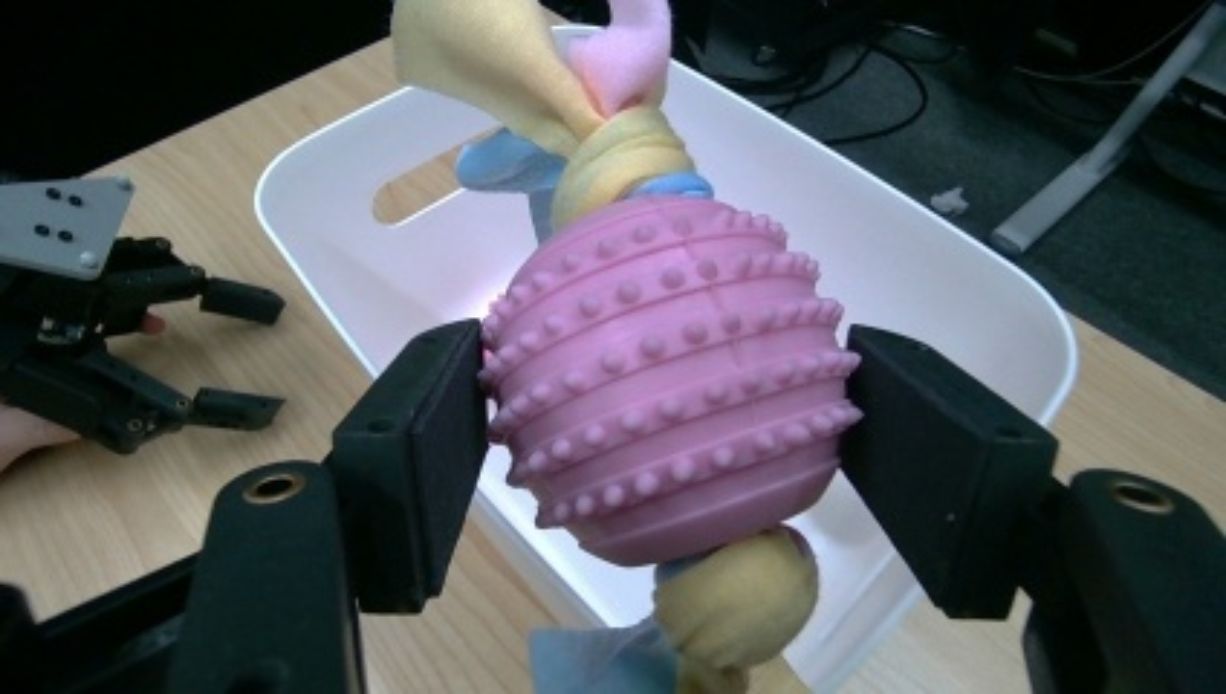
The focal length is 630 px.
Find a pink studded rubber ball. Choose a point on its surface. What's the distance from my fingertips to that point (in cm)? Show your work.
Where the fingertips would meet: at (661, 383), depth ≈ 11.2 cm
Pink studded rubber ball: at (669, 365), depth ≈ 7.9 cm
Ahead = object depth − fingertip depth = 7.9 − 11.2 = -3.3 cm
Right of the fingertips ≈ -0.2 cm
Down from the fingertips ≈ -0.4 cm
Total distance = √(ahead² + right² + down²) = √((-3.3)² + (-0.2)² + (-0.4)²) = 3.3 cm
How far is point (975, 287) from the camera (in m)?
0.222
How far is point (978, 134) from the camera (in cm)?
152.4
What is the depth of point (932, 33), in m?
1.703
